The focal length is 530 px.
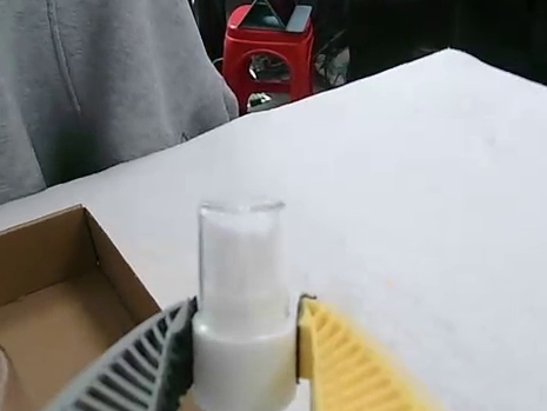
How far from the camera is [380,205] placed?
44.3cm

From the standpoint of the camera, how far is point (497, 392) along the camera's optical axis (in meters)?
0.295

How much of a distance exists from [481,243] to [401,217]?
6.2 centimetres

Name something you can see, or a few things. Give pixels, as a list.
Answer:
- red stool [273, 40]

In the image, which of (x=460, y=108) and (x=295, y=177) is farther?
(x=460, y=108)

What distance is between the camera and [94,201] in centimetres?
44.4

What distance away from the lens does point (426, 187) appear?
18.30 inches

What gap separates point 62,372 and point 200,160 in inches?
9.80

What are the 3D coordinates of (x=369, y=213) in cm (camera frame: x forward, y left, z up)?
(43.3, -7.8, -0.7)

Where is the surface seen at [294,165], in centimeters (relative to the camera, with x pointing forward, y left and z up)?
(49.6, -2.0, 3.7)

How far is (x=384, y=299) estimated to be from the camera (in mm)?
353

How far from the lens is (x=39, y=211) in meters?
0.426

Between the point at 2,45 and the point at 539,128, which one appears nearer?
the point at 2,45

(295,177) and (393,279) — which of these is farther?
(295,177)

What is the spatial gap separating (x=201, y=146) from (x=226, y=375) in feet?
1.399

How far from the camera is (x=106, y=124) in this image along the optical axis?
45.7cm

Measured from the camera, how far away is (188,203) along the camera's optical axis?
445mm

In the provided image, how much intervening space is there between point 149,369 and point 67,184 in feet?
1.326
